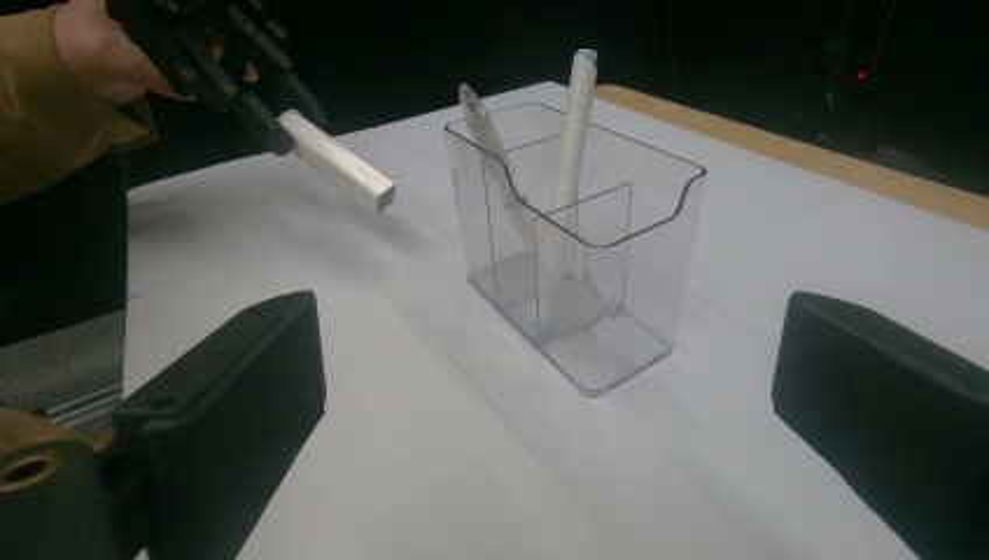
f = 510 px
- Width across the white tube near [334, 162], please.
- about 2.5 cm
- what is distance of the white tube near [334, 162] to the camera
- about 33.4 cm
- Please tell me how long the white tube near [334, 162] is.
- about 8.9 cm
